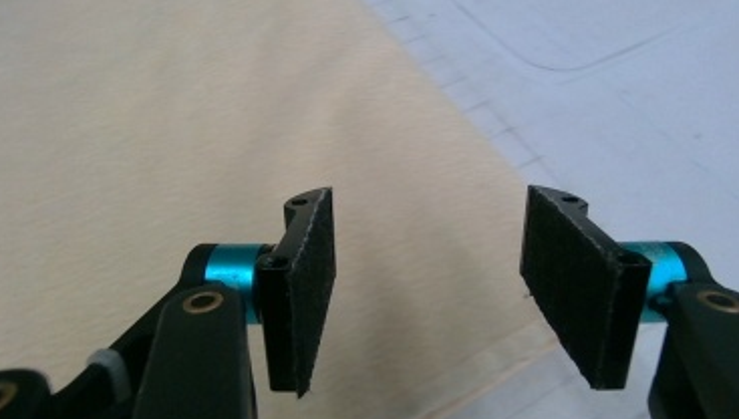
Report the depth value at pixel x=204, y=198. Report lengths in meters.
0.187 meters
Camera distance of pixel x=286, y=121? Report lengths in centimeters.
20.8 centimeters
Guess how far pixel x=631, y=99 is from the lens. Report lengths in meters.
0.204 meters
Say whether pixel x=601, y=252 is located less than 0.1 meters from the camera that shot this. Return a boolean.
true
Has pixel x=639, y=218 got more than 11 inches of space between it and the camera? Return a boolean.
false
